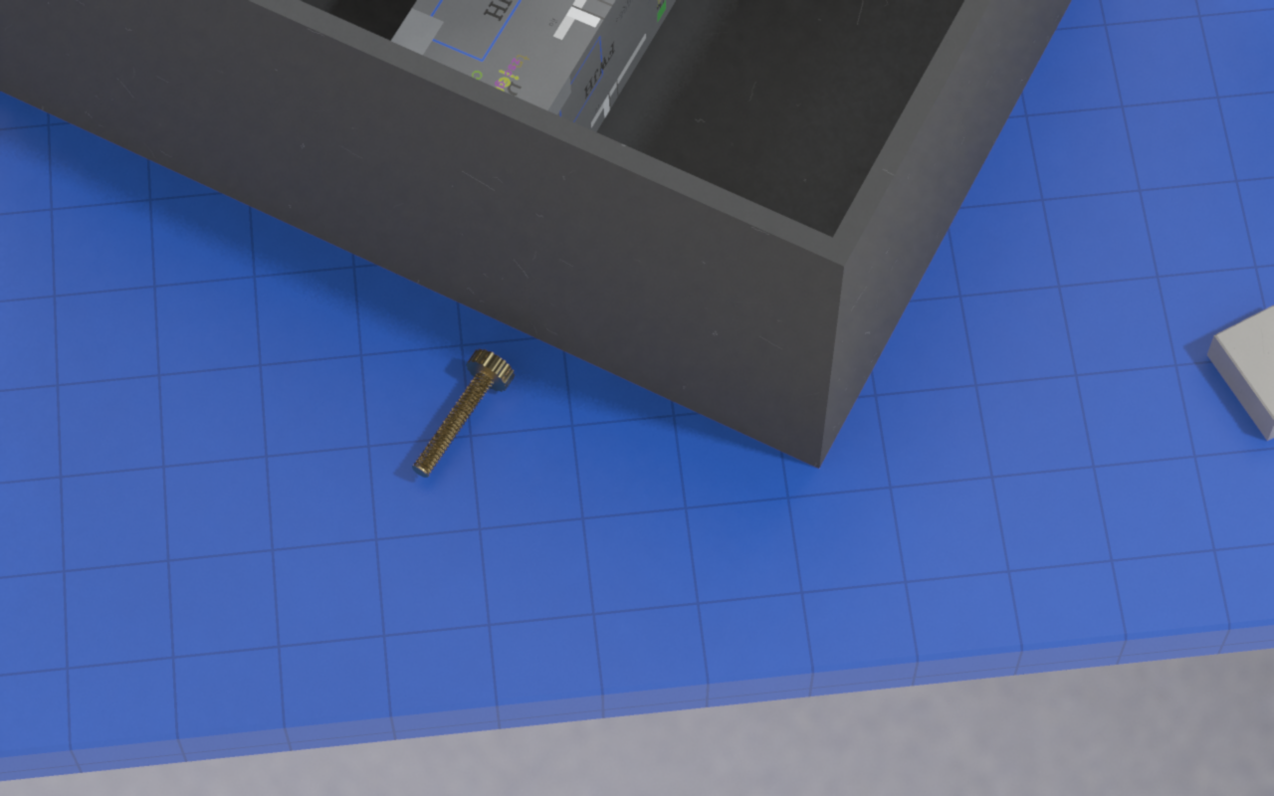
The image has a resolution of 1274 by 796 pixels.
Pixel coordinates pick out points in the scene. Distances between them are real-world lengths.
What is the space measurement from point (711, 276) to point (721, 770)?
3.357 feet

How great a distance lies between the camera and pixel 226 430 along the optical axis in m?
1.272

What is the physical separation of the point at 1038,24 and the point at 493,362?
265 millimetres

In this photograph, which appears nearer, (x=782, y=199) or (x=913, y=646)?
(x=913, y=646)

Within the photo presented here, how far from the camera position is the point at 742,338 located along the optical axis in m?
1.199

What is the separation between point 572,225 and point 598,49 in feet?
0.397

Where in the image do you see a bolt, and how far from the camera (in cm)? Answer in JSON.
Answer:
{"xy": [484, 379], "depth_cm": 126.8}

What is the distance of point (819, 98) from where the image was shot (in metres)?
1.336

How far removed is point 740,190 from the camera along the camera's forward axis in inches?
51.84

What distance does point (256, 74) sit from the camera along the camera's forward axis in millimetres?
1209

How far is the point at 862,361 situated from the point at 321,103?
0.234 meters

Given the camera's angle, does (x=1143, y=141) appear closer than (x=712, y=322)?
No

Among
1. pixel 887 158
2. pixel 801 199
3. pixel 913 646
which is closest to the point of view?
pixel 887 158

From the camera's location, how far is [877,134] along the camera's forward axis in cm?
132.9

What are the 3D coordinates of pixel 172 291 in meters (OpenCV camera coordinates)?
(-0.190, -0.044, 1.299)

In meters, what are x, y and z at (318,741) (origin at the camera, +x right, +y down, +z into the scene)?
(-0.124, 0.134, 1.236)

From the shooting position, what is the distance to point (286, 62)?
1.188 metres

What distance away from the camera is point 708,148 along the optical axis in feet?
4.349
